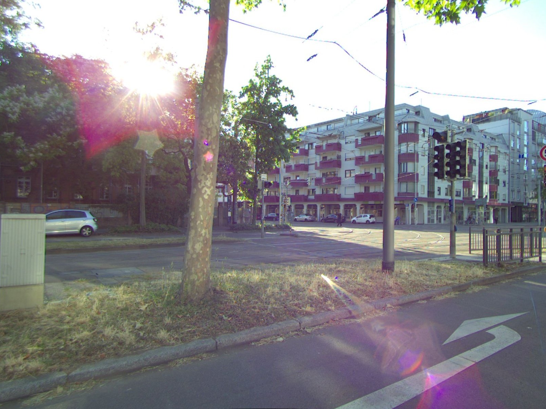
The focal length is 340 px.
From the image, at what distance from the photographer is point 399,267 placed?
724 cm

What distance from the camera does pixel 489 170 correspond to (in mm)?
65610

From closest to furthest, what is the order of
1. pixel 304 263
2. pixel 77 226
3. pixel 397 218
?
pixel 304 263, pixel 77 226, pixel 397 218

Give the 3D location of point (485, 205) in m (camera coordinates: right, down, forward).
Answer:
(41.36, 0.08, 66.06)

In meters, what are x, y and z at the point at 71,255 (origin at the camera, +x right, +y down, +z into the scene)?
(-6.37, 1.56, 10.54)

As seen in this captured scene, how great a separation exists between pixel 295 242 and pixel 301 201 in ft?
159

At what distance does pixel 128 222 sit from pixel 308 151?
139 feet

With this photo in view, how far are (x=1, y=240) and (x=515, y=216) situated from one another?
304ft

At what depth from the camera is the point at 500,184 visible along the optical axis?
70069mm

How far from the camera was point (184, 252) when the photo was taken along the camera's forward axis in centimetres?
445

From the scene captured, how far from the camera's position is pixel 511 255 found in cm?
1105

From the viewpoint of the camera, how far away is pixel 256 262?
28.7 feet

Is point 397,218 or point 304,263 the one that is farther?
point 397,218

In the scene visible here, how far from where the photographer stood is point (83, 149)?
2826cm

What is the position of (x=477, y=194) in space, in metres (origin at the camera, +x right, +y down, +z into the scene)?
(38.24, -1.77, 63.55)

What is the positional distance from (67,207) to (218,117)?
717 inches

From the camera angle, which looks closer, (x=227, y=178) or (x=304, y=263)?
(x=304, y=263)

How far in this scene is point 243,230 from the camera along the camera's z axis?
2516 cm

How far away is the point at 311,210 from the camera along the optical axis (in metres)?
67.3

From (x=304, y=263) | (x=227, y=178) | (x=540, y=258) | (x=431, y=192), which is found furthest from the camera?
(x=431, y=192)

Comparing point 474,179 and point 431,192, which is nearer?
point 431,192

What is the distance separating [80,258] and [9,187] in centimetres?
3493

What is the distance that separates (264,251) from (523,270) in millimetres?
7645
